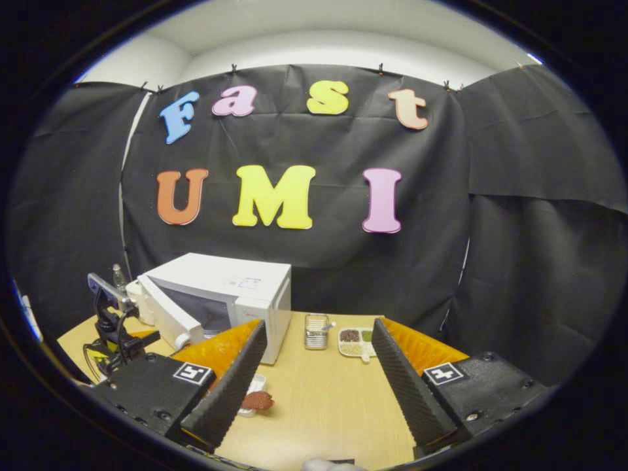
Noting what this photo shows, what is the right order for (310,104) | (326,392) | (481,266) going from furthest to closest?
(310,104) → (481,266) → (326,392)

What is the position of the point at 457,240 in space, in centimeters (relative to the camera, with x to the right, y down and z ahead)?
(66.1, 2.0, 79.9)

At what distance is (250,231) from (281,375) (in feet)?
2.278

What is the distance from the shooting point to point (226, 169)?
34.66 inches

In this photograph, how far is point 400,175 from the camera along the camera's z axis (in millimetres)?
808

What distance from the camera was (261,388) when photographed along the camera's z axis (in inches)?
14.47

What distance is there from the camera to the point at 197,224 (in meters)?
0.902

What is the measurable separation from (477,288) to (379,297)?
0.477 metres

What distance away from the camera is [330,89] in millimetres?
775

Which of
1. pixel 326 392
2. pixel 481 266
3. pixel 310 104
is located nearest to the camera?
pixel 326 392

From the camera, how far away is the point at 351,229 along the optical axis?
0.868 m

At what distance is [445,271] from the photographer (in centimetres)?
82.8

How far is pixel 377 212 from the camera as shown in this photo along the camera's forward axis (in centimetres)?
84.5

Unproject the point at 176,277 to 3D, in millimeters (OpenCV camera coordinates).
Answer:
(-409, 136, 511)

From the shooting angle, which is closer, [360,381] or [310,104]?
[360,381]

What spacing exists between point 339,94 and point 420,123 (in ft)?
1.356

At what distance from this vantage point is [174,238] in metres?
0.898

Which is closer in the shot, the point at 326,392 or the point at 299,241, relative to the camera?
the point at 326,392

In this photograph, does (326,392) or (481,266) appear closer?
(326,392)

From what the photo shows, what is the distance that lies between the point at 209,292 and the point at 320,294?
564mm

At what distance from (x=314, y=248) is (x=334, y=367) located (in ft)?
1.802

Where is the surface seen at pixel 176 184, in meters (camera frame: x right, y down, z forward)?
(-0.691, -0.295, 0.857)

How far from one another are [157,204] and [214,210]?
35.9 cm
